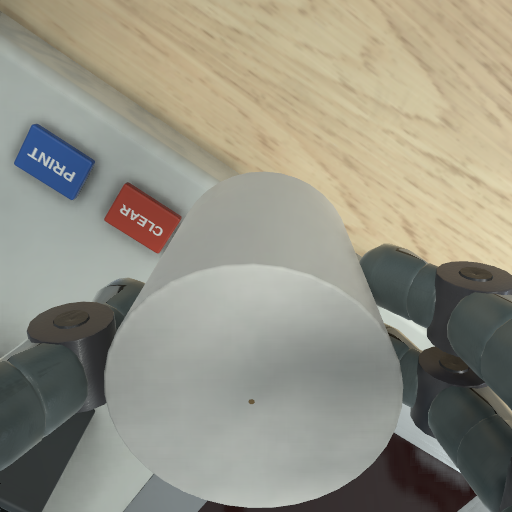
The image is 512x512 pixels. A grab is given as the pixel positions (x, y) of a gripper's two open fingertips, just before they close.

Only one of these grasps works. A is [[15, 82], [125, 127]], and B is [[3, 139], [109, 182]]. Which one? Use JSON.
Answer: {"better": "B", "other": "misses"}

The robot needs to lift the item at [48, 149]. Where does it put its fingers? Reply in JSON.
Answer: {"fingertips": [[38, 198], [76, 123]]}

